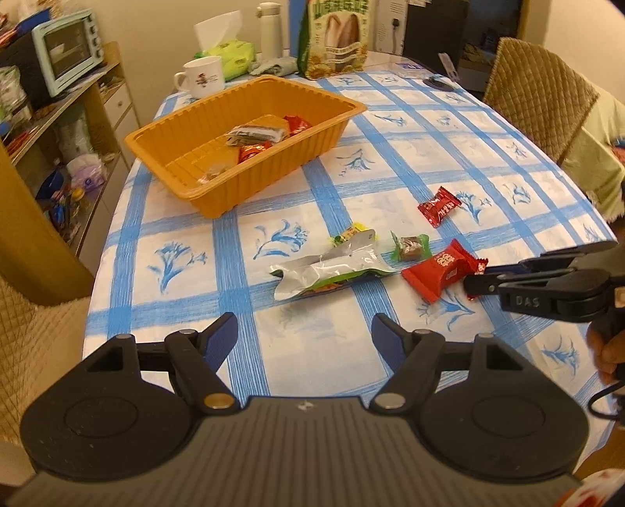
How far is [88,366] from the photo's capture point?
0.062 meters

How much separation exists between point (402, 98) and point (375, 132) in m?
0.190

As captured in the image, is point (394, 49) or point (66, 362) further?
point (394, 49)

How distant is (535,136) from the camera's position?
28.82 inches

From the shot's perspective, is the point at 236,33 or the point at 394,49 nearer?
the point at 236,33

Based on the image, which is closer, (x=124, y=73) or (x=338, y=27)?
(x=338, y=27)

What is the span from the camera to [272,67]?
1.950 feet

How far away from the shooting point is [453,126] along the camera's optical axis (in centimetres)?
46.6

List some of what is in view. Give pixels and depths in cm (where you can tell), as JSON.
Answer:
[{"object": "tall seed bag", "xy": [335, 37], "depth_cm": 53.9}, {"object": "toaster oven", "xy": [68, 51]}, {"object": "white flask", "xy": [270, 31], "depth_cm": 66.0}, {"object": "white mug", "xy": [203, 78], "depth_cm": 50.4}, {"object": "green-wrapped candy", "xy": [410, 247], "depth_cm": 26.7}, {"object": "red candy", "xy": [439, 205], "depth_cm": 30.5}]

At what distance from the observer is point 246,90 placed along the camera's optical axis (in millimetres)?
425

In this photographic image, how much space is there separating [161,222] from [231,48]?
21.43 inches

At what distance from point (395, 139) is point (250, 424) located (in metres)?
0.448

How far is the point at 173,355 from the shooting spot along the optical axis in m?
0.079

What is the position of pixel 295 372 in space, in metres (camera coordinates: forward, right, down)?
(0.209, -0.007, 0.096)

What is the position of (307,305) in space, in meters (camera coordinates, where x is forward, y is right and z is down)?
(0.246, 0.002, 0.050)

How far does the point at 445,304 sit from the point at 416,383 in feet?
0.676

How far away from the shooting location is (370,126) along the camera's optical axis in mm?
447

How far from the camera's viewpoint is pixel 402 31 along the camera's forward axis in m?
0.870
